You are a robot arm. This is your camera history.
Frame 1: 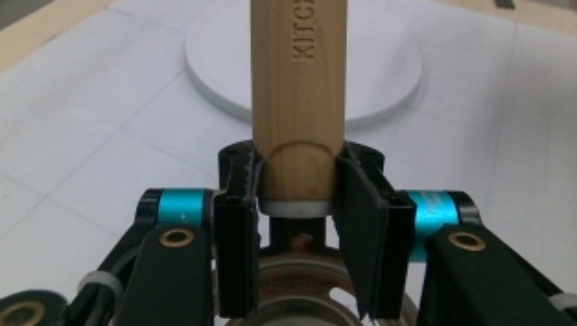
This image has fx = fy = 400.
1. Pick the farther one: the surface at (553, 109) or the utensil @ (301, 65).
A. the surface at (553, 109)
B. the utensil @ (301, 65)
A
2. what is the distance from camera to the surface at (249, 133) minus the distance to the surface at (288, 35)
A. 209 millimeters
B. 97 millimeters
A
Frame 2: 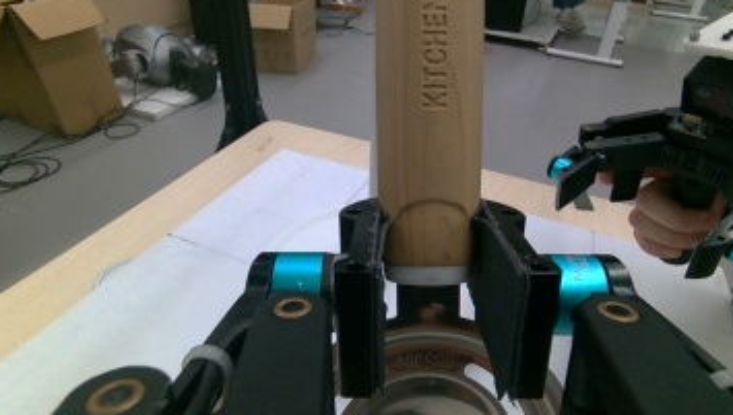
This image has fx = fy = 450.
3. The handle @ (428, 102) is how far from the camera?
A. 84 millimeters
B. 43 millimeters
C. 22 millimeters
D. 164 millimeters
A
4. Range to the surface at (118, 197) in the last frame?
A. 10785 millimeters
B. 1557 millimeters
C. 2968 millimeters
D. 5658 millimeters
B
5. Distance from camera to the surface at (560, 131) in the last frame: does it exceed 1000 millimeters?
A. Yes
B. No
A
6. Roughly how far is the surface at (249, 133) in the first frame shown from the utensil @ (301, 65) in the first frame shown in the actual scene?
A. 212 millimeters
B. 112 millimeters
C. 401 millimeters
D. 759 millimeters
A
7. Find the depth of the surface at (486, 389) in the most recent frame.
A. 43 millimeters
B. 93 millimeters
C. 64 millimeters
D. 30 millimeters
B
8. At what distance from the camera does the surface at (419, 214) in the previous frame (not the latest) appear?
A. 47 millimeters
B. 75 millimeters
B
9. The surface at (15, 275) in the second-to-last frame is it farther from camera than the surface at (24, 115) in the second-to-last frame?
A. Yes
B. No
B
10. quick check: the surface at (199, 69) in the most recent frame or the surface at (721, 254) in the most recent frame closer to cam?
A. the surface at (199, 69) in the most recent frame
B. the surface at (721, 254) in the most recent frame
B
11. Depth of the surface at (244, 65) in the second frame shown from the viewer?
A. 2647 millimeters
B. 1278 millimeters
B
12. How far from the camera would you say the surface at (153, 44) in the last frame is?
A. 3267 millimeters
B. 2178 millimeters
B
